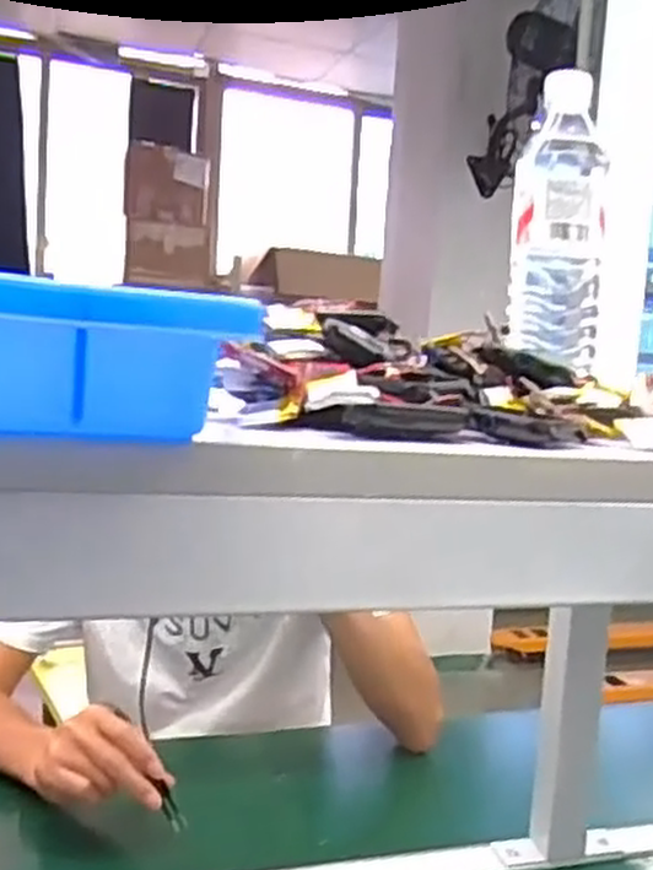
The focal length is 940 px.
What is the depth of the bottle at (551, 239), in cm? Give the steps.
Endpoints: (566, 68), (549, 361)
True size ≈ 20.1 cm
Size in pixels = sqrt((566 - 549)^2 + (361 - 68)^2) = 293 px
Depth = focal length * true size / size in pixels = 940 * 20.1 / 293 = 64.5 cm
